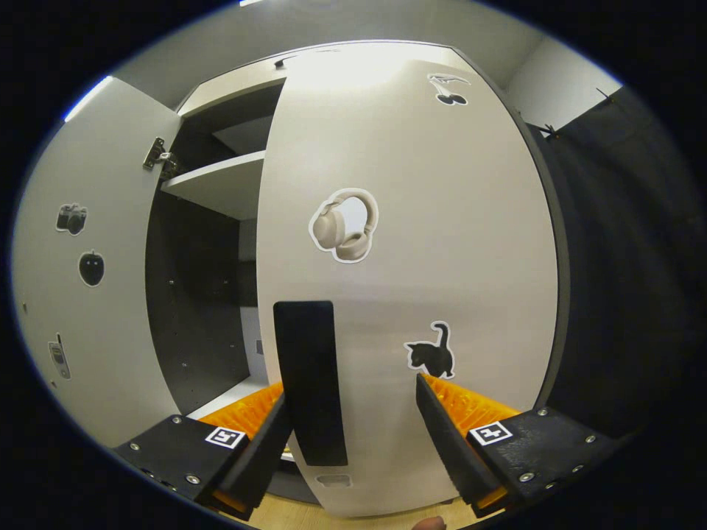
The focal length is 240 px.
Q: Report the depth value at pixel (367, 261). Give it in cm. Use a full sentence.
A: The camera sees pixel (367, 261) at a depth of 15.7 centimetres.
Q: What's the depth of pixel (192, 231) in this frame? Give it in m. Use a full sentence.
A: The camera is separated from pixel (192, 231) by 0.336 metres.
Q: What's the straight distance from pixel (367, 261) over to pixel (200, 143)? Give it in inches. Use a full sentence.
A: The 3D distance between pixel (367, 261) and pixel (200, 143) comes to 17.0 inches.
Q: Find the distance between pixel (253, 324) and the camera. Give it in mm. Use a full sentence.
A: Pixel (253, 324) lies at roughly 478 millimetres from the camera.
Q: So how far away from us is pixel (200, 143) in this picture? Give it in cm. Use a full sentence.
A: Pixel (200, 143) has a depth from the camera of 31.5 centimetres.
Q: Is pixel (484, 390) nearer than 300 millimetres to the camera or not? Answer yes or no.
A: yes
